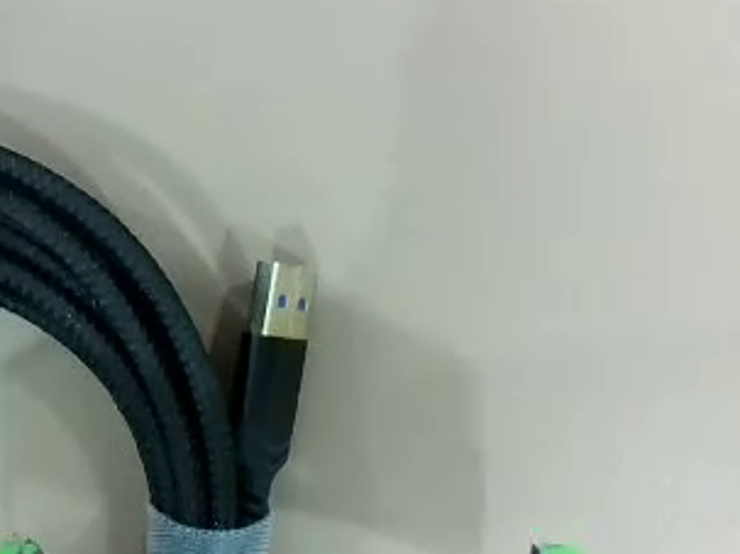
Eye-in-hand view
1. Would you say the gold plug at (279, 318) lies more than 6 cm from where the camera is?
Yep.
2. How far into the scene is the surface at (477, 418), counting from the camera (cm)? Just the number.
16.4
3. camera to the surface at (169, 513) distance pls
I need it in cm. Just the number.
14.1
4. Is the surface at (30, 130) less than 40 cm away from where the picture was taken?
Yep.
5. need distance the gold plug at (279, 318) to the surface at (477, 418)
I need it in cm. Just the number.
4.4
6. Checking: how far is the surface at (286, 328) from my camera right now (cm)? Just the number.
14.6
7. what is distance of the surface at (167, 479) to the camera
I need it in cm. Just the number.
14.1
